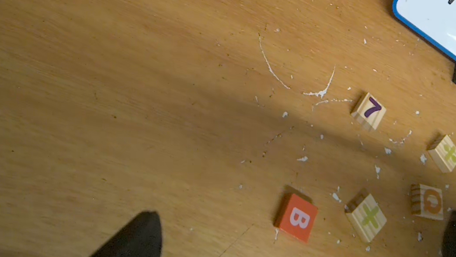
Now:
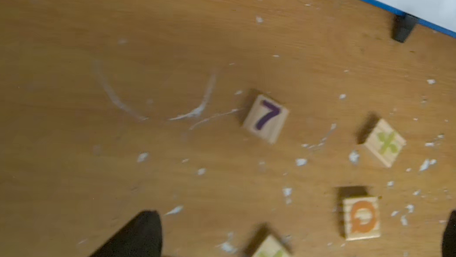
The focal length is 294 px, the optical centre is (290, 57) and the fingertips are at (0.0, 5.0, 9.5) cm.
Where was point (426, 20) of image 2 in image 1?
out of view
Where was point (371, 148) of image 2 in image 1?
[439, 154]
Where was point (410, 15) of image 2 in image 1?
out of view
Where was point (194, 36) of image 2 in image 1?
[322, 40]
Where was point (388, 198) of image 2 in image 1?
[445, 196]
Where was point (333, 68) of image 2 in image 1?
[412, 90]
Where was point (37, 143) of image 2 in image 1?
[219, 84]
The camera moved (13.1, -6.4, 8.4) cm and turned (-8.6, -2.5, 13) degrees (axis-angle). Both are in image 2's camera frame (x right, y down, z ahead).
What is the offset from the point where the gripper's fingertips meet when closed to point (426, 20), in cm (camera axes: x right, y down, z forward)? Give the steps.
Match in image 1: out of view, so can't triangulate
Depth ≈ 30.4 cm
Right of the camera ≈ 14.0 cm
Down from the camera ≈ -3.5 cm
Offset = (right, down, depth) - fingertips = (14.0, -3.5, 30.4) - (0.0, 5.0, 9.5) = (14.0, -8.5, 20.9) cm
Between the fingers? no
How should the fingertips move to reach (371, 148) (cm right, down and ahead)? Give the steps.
Match in image 1: (439, 154)
Lens distortion: small
With the camera's turn undone = (439, 154) rotated by (8.6, 2.5, -13) degrees = (464, 72)
Parallax in x = 464 - 371 = 93 px
Pixels from centre = 464 - 290 = 174 px
Depth = (focal length × move right - pixels from centre × move ahead) / parallax = (294 × 13.1 - 174 × 8.4) / 93 = (3851.4 - 1461.6) / 93 = 2389.8 / 93 = 25.7 cm
Right of the camera ≈ 7.1 cm
Down from the camera ≈ 7.4 cm
Offset = (right, down, depth) - fingertips = (7.1, 7.4, 25.7) - (0.0, 5.0, 9.5) = (7.1, 2.4, 16.2) cm
Between the fingers? no
